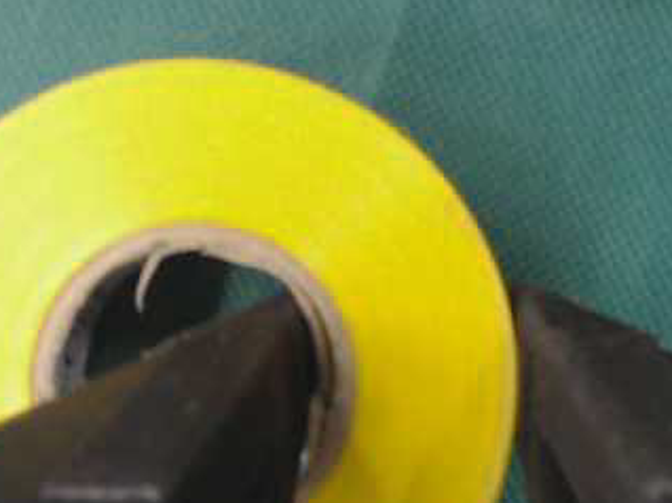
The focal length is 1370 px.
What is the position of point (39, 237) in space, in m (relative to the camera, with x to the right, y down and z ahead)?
(-0.032, -0.001, 0.150)

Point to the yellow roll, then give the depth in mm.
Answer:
[432,305], 148 mm

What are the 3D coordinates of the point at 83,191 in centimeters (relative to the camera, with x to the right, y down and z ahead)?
(-2.7, -0.6, 15.0)

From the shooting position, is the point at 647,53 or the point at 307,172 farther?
the point at 647,53

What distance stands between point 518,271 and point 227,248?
45 millimetres

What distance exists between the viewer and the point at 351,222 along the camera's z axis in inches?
5.85

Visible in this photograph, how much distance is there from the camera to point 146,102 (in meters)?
0.151

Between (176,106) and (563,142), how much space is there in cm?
5.4

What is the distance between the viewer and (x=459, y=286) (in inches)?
5.83

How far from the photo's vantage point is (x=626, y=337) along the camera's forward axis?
128mm

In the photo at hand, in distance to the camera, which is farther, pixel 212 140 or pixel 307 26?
pixel 307 26

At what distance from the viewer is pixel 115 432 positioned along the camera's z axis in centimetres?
10.3

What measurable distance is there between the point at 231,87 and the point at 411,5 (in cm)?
3.7

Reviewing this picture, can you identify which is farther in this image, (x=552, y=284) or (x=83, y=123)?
(x=552, y=284)

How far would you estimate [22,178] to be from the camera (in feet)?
0.496

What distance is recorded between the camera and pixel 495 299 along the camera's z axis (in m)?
0.148

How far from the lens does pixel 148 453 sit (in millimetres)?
99
